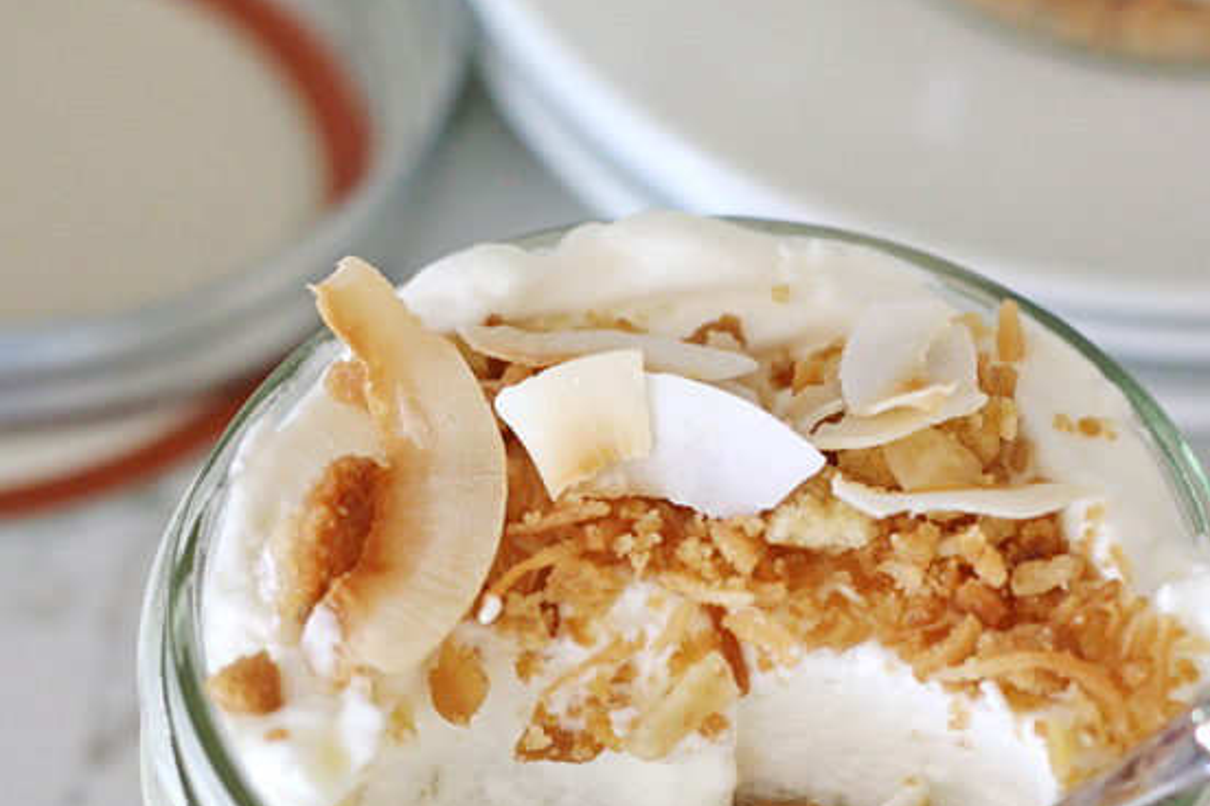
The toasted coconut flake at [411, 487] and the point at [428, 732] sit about 2 centimetres from each other.
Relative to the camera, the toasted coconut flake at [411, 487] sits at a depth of 27 centimetres.
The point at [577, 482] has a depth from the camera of 27 centimetres.
